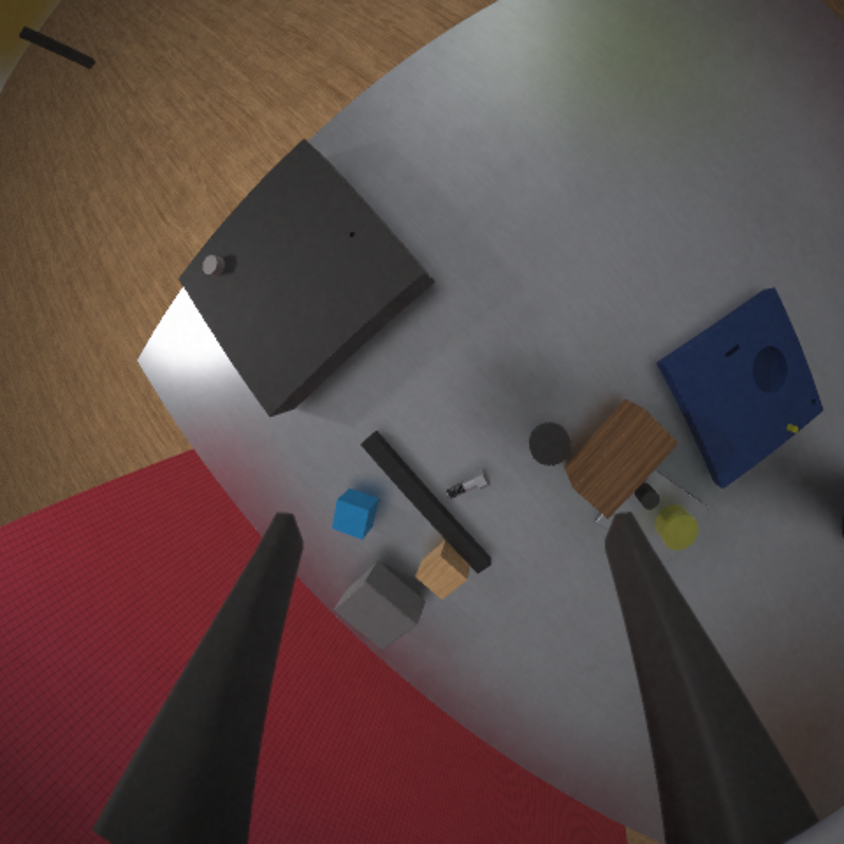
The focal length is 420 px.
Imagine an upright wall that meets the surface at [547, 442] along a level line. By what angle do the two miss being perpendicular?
0 deg.

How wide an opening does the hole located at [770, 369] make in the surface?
41 millimeters.

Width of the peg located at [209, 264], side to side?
17 millimeters.

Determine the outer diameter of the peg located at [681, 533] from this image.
34 millimeters.

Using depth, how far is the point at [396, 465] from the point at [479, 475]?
72 millimeters.

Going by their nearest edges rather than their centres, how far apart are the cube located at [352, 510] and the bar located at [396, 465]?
28 millimeters.

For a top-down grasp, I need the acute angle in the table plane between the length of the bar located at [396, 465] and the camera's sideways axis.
48 deg.

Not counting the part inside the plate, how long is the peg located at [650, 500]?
22 millimeters.

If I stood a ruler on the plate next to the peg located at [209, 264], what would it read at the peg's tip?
12 millimeters.

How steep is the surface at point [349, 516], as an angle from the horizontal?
1 deg.

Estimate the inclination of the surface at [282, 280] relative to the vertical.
90 deg.

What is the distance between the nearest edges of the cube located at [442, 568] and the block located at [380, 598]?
34 millimeters.

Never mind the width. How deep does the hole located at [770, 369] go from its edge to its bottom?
14 millimeters.

